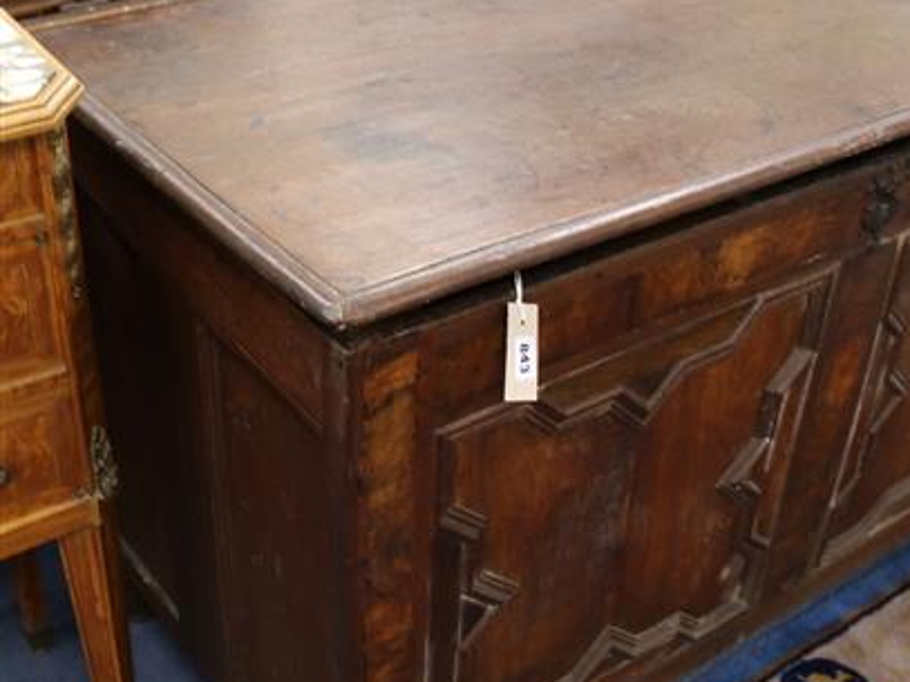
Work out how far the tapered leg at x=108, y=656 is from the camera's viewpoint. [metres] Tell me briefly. Roughly 2.48m.
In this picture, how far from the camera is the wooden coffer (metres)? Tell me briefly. Estimated at 2.41m.
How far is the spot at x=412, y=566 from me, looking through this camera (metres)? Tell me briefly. Estimated at 2.25m.
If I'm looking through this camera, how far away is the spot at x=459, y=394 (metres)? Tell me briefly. Approximately 2.17m.
